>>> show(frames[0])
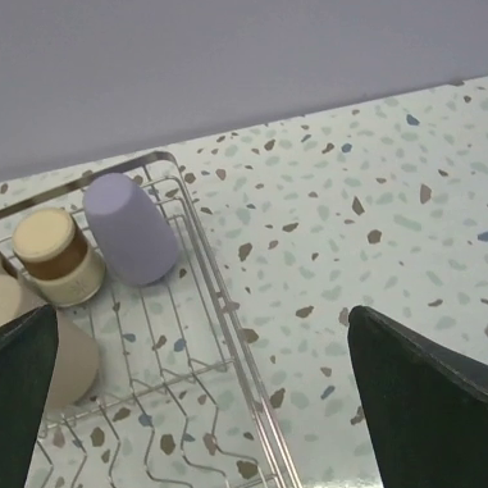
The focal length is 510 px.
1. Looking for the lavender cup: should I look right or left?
left
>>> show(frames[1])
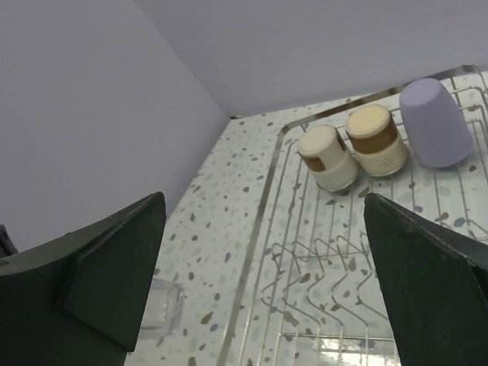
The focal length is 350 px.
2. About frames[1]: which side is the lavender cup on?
right
